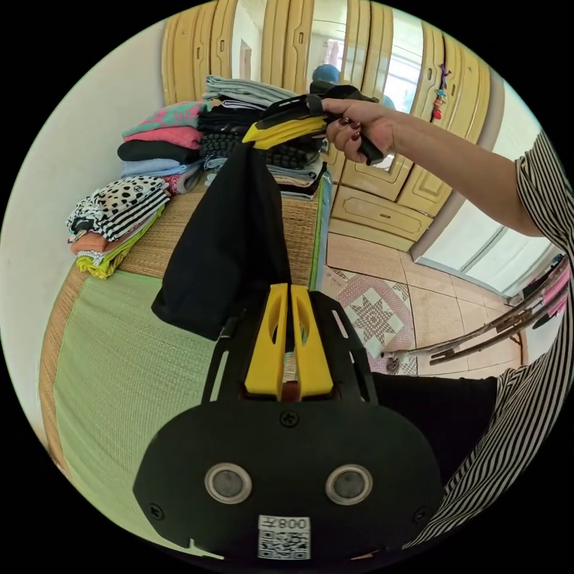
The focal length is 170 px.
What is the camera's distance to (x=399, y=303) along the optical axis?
99.4cm

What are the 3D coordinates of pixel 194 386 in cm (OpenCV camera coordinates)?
(-16.6, 16.3, 24.1)

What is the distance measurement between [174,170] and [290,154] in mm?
477

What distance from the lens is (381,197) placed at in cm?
86.4

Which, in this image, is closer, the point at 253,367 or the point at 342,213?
the point at 253,367

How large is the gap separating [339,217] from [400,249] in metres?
0.62

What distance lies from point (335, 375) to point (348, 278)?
105.7 centimetres

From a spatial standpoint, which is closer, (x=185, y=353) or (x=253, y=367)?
(x=253, y=367)

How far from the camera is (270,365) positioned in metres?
0.07

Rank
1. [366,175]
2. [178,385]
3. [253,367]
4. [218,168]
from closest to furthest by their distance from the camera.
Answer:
[253,367], [178,385], [218,168], [366,175]

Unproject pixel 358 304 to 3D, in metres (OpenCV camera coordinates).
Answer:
(0.423, 0.066, 0.971)

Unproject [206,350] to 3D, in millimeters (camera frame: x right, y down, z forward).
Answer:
(-148, 103, 273)

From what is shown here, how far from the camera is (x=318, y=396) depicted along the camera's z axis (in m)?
0.06

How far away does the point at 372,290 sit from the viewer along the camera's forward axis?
3.359 ft

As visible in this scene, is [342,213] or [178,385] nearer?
[178,385]

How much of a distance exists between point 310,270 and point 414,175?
0.96 metres

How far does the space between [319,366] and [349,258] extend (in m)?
1.18

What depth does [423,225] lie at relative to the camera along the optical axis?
94.4cm

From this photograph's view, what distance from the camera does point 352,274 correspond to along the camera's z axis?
3.502 feet

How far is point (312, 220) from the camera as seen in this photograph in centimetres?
44.8

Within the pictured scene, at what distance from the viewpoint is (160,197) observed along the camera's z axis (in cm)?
41.7

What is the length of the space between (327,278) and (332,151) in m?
0.75

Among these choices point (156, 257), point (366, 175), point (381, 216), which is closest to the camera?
point (156, 257)
